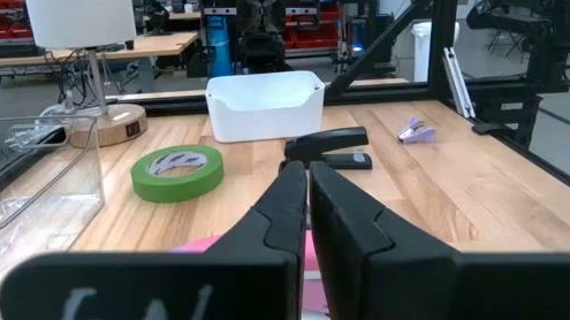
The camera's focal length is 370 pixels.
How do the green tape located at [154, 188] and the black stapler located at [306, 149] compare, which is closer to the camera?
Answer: The green tape.
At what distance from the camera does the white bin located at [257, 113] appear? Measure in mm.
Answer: 599 millimetres.
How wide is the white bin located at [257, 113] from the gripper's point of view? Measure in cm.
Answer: 18.5 centimetres.
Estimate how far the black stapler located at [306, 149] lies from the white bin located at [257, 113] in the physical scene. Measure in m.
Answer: 0.118 metres.
